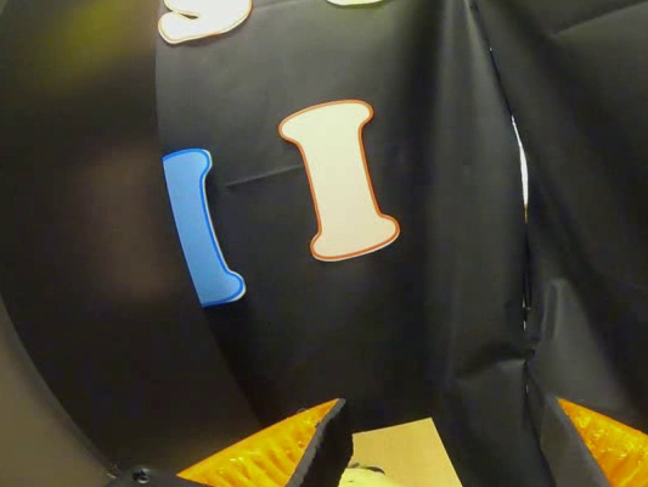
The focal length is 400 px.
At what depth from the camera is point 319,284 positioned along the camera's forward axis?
0.709m

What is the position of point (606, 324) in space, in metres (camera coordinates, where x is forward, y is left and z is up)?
(0.473, -0.426, -0.149)

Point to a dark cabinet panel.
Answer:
[67,210]

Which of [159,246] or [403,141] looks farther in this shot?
[403,141]

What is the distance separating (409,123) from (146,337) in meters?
0.588

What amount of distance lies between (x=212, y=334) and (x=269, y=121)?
0.413m

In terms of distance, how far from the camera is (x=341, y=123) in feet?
2.182

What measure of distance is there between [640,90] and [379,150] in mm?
462

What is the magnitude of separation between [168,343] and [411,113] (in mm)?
589

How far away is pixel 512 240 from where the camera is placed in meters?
0.665

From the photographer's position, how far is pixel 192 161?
63.1 centimetres

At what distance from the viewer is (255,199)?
2.243 ft

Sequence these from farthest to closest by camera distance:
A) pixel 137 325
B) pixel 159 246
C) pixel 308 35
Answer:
pixel 308 35
pixel 159 246
pixel 137 325

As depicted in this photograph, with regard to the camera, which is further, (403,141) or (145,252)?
(403,141)

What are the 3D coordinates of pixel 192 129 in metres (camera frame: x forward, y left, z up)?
(0.661, 0.253, 0.226)

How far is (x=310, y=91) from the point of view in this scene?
0.664 meters

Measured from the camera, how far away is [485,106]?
2.103 feet

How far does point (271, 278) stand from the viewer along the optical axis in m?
0.701
